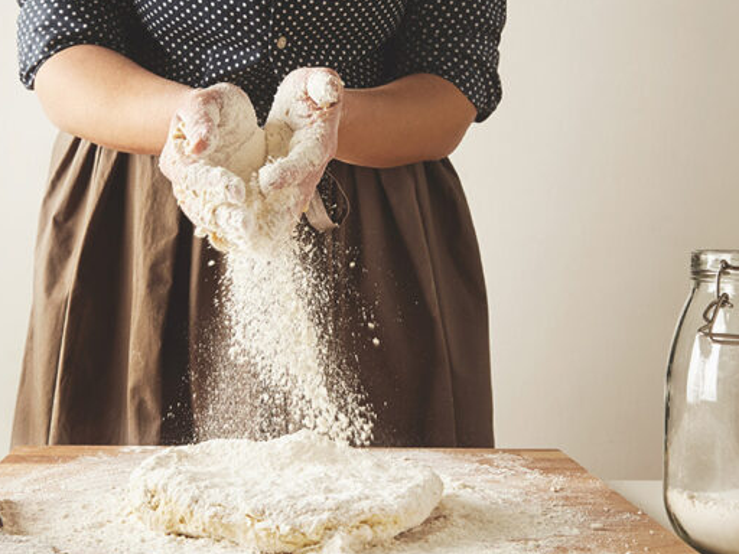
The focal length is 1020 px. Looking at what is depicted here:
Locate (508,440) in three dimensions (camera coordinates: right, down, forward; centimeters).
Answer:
(32, 38, 239)

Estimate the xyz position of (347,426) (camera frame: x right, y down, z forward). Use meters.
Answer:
(-0.03, 0.17, 1.19)

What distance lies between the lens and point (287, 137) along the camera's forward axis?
100cm

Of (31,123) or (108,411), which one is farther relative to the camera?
(31,123)

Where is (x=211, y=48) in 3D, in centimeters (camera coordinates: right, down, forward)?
(-20, -28, 124)

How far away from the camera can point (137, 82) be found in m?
1.12

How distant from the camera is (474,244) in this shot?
1.41 metres

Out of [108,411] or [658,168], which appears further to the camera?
[658,168]

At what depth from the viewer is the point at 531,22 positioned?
7.45 ft

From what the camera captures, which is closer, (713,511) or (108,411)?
(713,511)

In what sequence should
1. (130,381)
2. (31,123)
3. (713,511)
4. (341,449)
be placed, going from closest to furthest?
(713,511) → (341,449) → (130,381) → (31,123)

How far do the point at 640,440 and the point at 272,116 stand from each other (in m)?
1.69

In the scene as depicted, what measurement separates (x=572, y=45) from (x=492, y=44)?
102 centimetres

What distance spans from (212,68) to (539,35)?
1.22 meters

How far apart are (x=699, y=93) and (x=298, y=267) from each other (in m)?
1.47

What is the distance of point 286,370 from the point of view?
1131mm

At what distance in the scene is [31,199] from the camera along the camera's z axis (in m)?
2.19

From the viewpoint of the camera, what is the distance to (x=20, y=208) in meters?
2.19

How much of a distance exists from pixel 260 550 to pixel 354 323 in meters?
0.53

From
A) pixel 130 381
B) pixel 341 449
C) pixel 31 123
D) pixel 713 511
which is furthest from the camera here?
pixel 31 123

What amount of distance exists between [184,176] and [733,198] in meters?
1.79

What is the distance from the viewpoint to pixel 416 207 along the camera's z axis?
1.34 m

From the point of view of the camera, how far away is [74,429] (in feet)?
4.07
